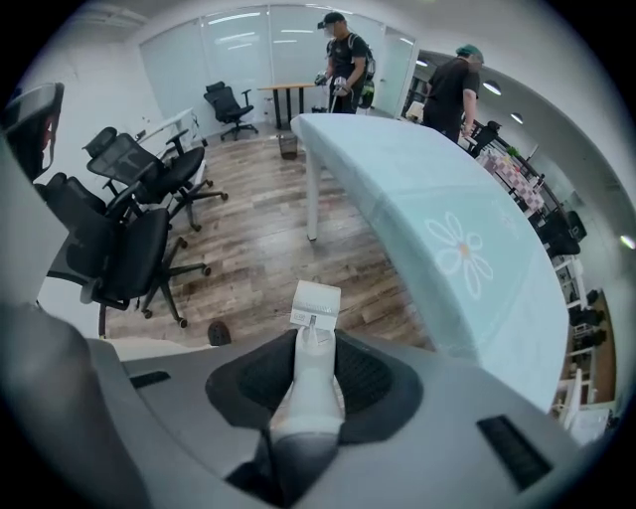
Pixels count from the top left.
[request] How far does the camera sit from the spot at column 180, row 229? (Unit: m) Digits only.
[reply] 1.056
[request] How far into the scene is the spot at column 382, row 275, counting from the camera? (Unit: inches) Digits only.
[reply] 37.9
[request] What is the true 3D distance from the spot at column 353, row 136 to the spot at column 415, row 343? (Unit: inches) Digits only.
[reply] 43.2
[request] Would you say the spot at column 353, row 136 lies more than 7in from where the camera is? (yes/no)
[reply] yes
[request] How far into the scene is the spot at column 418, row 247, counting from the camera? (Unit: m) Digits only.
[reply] 0.189
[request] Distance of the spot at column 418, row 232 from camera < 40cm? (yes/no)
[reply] yes
